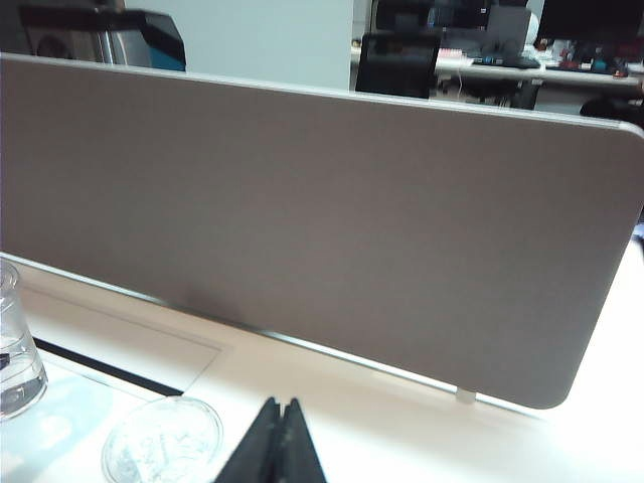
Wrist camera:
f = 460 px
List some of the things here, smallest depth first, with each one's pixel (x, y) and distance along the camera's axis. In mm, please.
- clear petri dish: [170, 439], 377 mm
- gray desk divider panel: [472, 249], 463 mm
- black office chair: [403, 64], 2699 mm
- black office chair: [613, 108], 2855 mm
- black computer monitor: [597, 21], 3048 mm
- black office chair: [502, 93], 3312 mm

